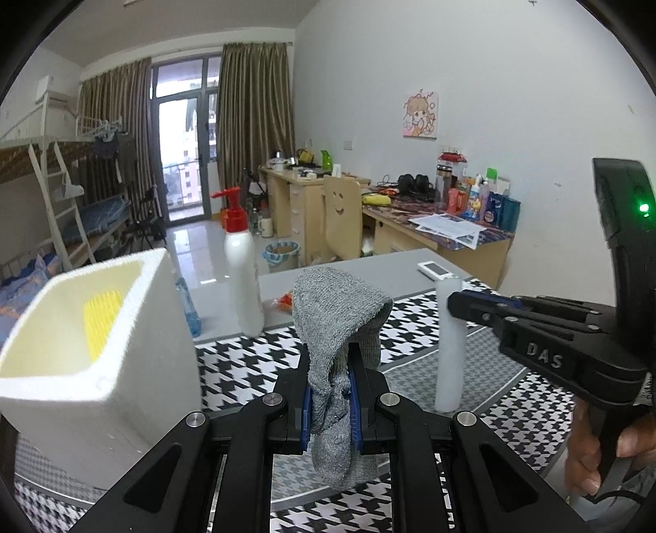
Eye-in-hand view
more distant: the grey knitted sock at [335, 324] or the surface at [298, 457]: the surface at [298, 457]
spatial distance the grey knitted sock at [335, 324] to the houndstooth cloth at [246, 365]: 0.240 m
measured distance the surface at [518, 175] to the surface at [298, 457]: 1.218 m
estimated depth of the houndstooth cloth at [246, 365]: 0.290 m
